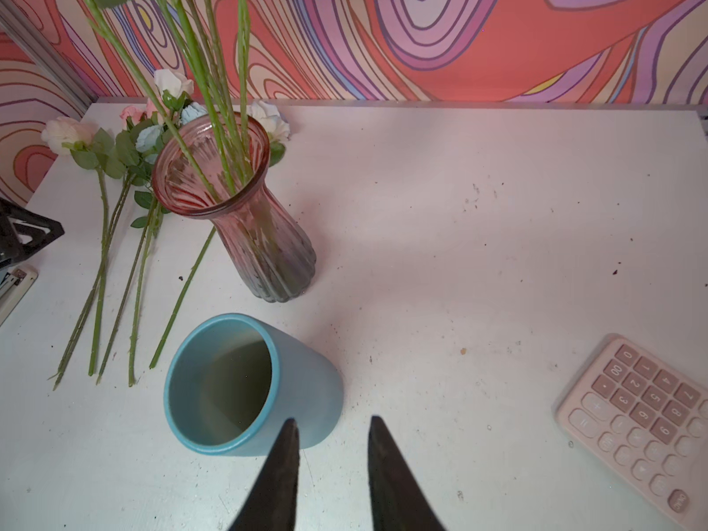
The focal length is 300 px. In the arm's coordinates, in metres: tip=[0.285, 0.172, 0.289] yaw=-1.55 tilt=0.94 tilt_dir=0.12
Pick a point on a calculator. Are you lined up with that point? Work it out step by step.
Calculator: at (632, 430)
Going straight down, the gripper lands at: (363, 429)
Error right in the image ≈ 0.261 m
Error up in the image ≈ 0.002 m
Image right, in the arm's axes = (cos(yaw), sin(yaw)) = (cos(-1.55), sin(-1.55)) = (0.021, -1.000)
Image up, in the arm's axes = (-sin(yaw), cos(yaw)) = (1.000, 0.021)
Move = error right × image right + error up × image up = 0.261 × (0.021, -1.000) + 0.002 × (1.000, 0.021) = (0.007, -0.261) m
Goal = tip + move = (0.285, 0.172) + (0.007, -0.261) = (0.292, -0.089) m
Length of the move = √(0.007² + (-0.261)²) = 0.261 m
Lined up (within 0.02 m)? 0.261 ≥ 0.02, so no
